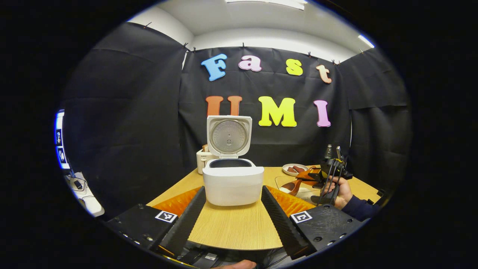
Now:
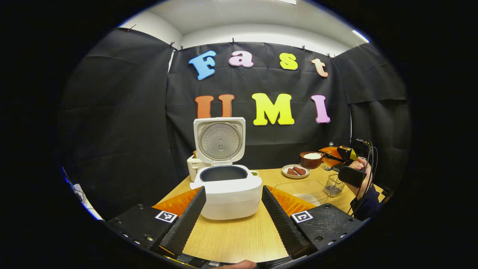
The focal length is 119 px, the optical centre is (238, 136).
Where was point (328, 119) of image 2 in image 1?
[328, 124]
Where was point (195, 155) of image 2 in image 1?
[204, 149]
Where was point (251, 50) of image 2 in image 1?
[259, 55]
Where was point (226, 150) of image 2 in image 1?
[233, 145]
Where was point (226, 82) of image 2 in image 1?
[236, 84]
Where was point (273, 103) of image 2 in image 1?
[278, 106]
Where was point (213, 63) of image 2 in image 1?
[223, 66]
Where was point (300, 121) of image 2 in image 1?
[302, 124]
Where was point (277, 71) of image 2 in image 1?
[283, 76]
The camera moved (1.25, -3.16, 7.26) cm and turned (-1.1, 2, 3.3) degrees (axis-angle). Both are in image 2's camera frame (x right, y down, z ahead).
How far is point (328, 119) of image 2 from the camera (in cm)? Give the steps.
Match in image 1: (328, 124)
Lens distortion: too large to triangulate
Depth: about 86.8 cm
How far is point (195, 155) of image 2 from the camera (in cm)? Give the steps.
Match in image 1: (204, 149)
Lens distortion: small
With the camera's turn undone = (204, 149) rotated by (1.1, -2, -3.3) degrees = (200, 149)
Shift in y = 149 - 155 = -6 px, too small to triangulate
Depth: about 64.4 cm
